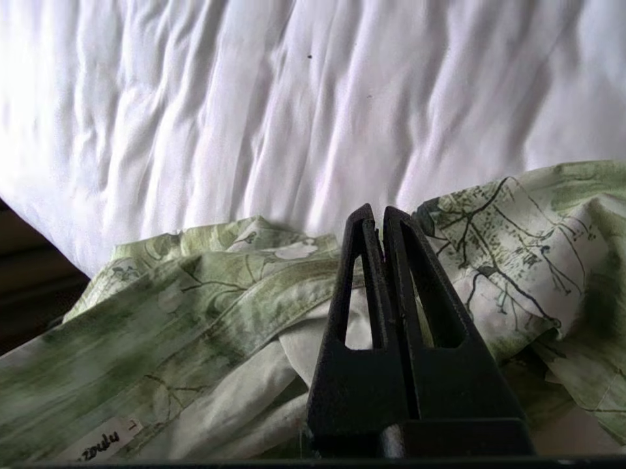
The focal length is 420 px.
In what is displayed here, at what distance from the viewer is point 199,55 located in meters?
0.336

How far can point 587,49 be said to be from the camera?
0.649 feet

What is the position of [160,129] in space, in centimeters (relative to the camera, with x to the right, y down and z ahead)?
(-14.2, -9.9, 41.2)

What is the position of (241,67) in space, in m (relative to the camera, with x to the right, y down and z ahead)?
(-0.051, -0.121, 0.313)

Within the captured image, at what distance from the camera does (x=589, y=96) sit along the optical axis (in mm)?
204

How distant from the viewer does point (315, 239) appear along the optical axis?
1.033 ft

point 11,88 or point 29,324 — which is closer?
point 11,88

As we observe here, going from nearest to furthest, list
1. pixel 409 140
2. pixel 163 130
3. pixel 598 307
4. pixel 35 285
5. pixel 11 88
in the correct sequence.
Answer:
pixel 598 307 → pixel 409 140 → pixel 163 130 → pixel 11 88 → pixel 35 285

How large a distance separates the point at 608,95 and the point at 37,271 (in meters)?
1.482

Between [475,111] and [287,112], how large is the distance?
13.0cm

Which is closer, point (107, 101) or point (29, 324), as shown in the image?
point (107, 101)

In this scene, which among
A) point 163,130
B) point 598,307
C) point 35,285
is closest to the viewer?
point 598,307

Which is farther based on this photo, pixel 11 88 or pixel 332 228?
pixel 11 88

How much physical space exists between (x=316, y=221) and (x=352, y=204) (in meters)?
0.031

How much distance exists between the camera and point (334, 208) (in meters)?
0.310

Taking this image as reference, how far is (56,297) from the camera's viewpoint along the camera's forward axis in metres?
1.386

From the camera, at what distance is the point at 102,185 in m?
0.489

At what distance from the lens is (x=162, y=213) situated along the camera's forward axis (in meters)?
0.439

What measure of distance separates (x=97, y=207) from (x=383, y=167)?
0.366 metres

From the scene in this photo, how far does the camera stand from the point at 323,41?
0.275m

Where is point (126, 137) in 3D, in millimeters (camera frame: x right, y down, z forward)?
(-190, -99, 452)

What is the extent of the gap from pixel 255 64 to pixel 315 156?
7.7cm

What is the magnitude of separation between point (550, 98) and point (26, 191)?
60.3 cm
